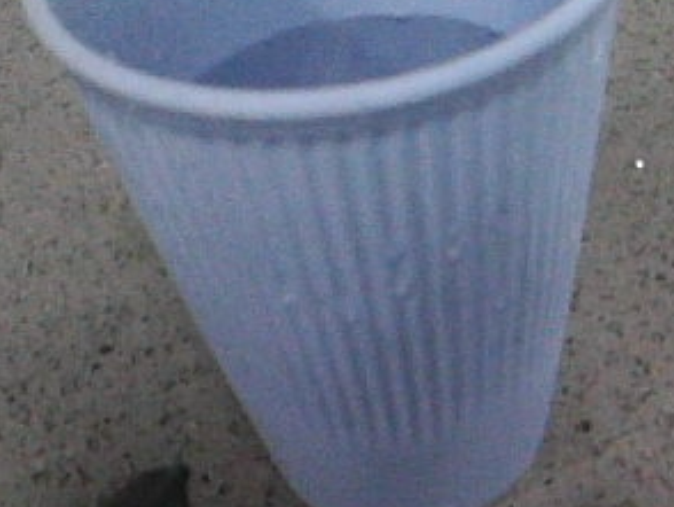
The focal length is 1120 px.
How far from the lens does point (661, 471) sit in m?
0.207

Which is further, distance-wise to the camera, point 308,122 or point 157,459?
point 157,459

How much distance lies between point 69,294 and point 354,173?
0.484 feet

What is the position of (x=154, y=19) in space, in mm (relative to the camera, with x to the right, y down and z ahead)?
(-28, -37, 182)

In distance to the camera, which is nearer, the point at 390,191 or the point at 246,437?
the point at 390,191

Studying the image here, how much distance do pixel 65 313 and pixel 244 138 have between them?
142 millimetres

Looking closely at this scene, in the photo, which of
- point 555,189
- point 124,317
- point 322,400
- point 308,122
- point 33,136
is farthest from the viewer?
point 33,136

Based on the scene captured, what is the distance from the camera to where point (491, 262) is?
0.501 feet

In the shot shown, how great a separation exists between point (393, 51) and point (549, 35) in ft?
0.224

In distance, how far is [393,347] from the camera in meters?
0.161

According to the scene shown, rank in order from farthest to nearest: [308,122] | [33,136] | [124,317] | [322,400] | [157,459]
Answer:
[33,136]
[124,317]
[157,459]
[322,400]
[308,122]

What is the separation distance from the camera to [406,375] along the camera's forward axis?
0.547 feet

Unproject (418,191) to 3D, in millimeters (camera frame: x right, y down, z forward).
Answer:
(10, -8, 138)

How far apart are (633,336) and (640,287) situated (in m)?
0.014

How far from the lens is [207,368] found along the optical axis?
0.799ft

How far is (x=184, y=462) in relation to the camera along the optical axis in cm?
22.6

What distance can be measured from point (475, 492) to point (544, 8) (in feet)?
0.281

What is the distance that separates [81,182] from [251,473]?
0.108 metres

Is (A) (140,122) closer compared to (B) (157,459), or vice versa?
(A) (140,122)

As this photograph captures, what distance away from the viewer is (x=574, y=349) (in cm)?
23.1

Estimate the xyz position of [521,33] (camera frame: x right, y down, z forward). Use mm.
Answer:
(21, -26, 129)

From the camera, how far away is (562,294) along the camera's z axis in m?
0.179

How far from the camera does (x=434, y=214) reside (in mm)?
142
